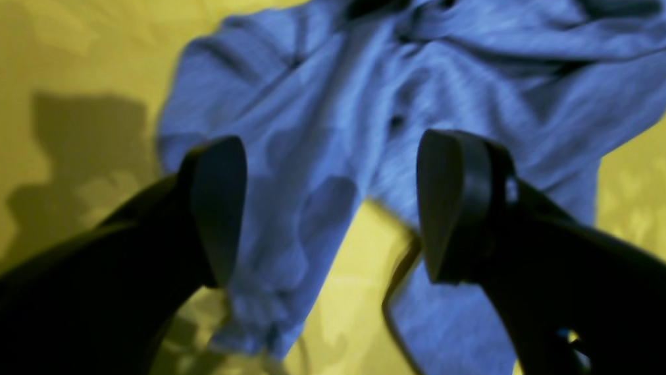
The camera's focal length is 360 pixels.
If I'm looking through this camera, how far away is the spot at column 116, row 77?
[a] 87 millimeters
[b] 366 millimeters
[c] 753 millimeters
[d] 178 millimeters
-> [d]
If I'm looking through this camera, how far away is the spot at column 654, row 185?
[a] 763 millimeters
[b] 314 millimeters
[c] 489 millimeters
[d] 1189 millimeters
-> [b]
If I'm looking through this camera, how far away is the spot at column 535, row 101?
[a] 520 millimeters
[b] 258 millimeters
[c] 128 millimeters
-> [b]
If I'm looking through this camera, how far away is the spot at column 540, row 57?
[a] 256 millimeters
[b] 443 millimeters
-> [a]
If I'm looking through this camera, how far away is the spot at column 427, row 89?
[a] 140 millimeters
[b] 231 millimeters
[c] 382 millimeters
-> [b]
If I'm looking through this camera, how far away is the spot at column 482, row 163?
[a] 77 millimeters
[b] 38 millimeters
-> [a]
